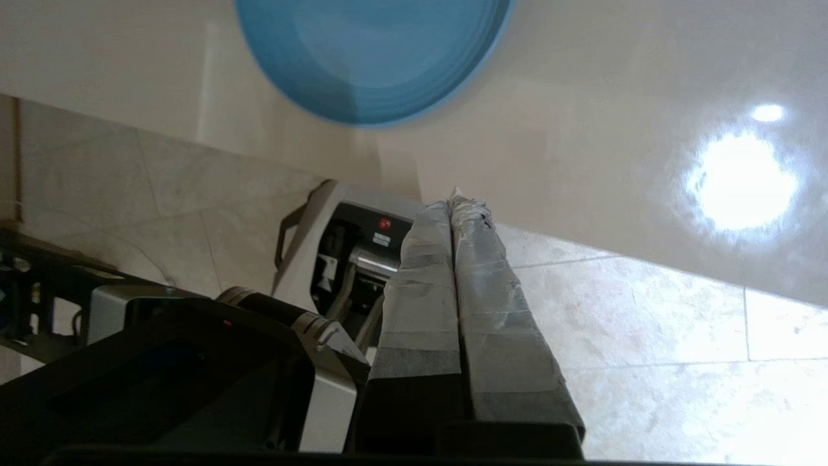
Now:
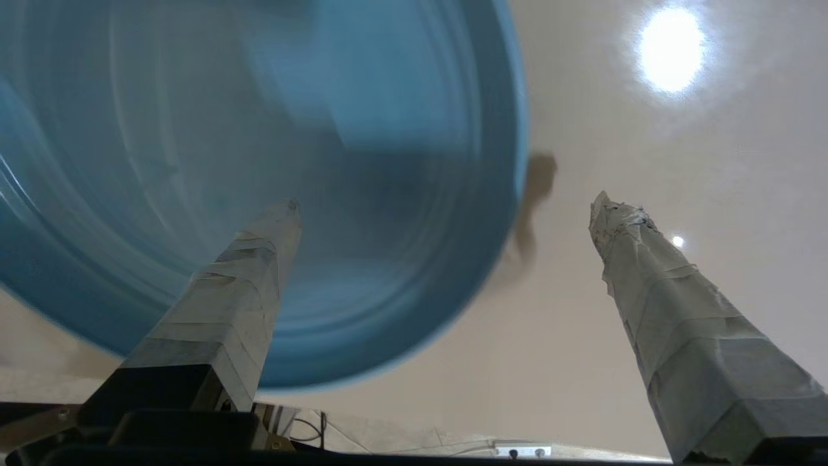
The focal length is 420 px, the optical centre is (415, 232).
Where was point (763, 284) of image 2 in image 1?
[669, 69]
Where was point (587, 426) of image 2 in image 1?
[564, 185]
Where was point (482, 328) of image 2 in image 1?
[499, 100]
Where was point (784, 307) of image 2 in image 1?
[685, 86]
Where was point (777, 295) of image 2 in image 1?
[679, 77]
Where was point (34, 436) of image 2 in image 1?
[149, 295]
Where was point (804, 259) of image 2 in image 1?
[690, 50]
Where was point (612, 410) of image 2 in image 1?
[581, 169]
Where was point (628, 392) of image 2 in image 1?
[591, 152]
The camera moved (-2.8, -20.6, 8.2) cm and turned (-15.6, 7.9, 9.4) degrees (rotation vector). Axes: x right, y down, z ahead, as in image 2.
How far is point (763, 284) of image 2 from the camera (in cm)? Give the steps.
Match in image 1: (669, 69)
Lens distortion: small
Corrected for the turn = (669, 69) rotated by (15.6, -7.9, -9.4) degrees = (589, -105)
Shift in y = -105 - 284 = -389 px
Pixels from centre = -105 - 232 = -337 px
Depth = (focal length * move down - pixels from centre * move ahead) / shift = (420 * (-20.6) - (-337) * 8.2) / (-389) = (-8652 - (-2763.4)) / (-389) = -5888.6 / (-389) = 15.1 cm
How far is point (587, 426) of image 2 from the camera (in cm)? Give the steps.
Match in image 1: (564, 185)
Lens distortion: small
Corrected for the turn = (564, 185) rotated by (15.6, -7.9, -9.4) degrees = (491, 46)
Shift in y = 46 - 426 = -380 px
Pixels from centre = 46 - 232 = -186 px
Depth = (focal length * move down - pixels from centre * move ahead) / shift = (420 * (-20.6) - (-186) * 8.2) / (-380) = (-8652 - (-1525.2)) / (-380) = -7126.8 / (-380) = 18.8 cm
